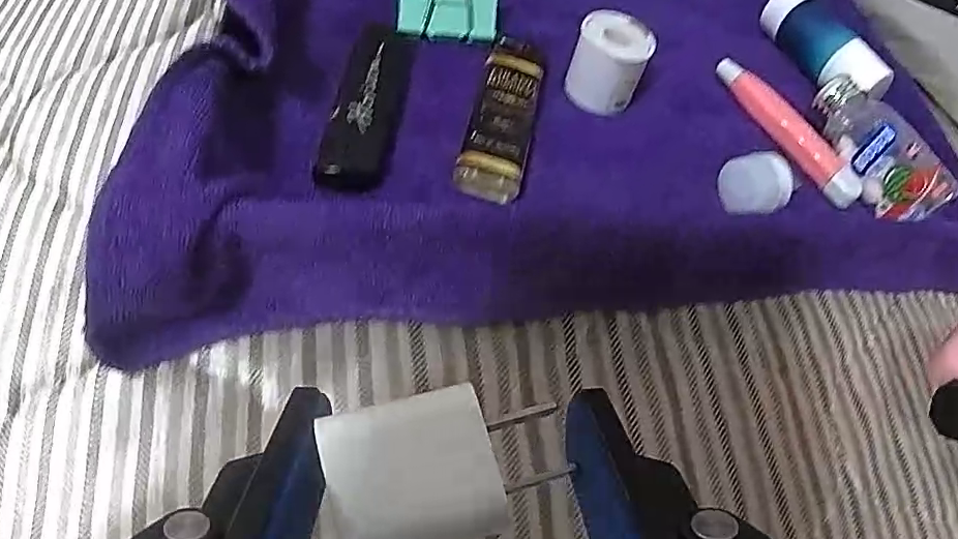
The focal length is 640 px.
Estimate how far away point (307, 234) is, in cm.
16.2
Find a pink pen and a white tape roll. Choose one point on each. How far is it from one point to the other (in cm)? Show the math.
Pink pen: at (806, 147), depth: about 24.4 cm
White tape roll: at (610, 54), depth: about 22.5 cm
Gap across the image: about 10.0 cm
Depth gap = 24.4 - 22.5 = 1.9 cm
Distance = sqrt(gap across the image^2 + depth gap^2) = sqrt(10.0^2 + 1.9^2) = 10.2 cm
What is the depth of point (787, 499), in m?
0.170
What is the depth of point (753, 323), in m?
0.206
